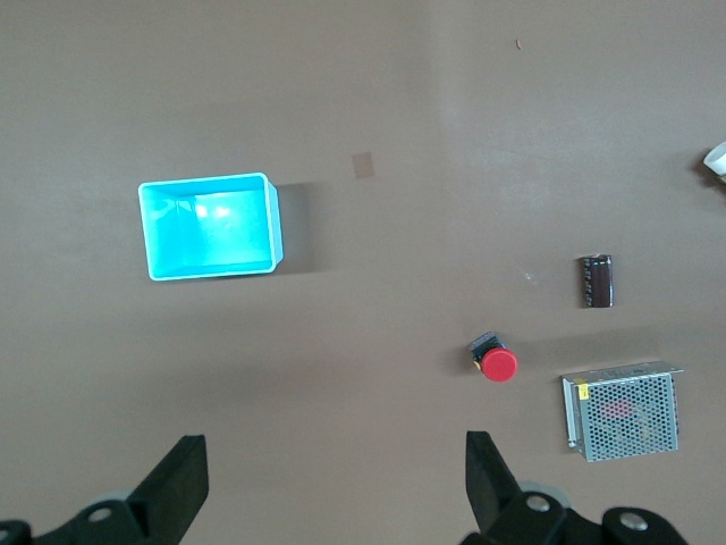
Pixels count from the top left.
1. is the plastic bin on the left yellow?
no, it's bright blue
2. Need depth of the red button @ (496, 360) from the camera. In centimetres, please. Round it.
The red button @ (496, 360) sits about 47 centimeters away.
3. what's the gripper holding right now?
nothing, it's empty
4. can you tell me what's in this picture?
a view past two black gripper fingers of a plain greyish-brown surface with a blue plastic bin, a red push button, a dark cylinder, a perforated metal box and part of a white object at the right edge.
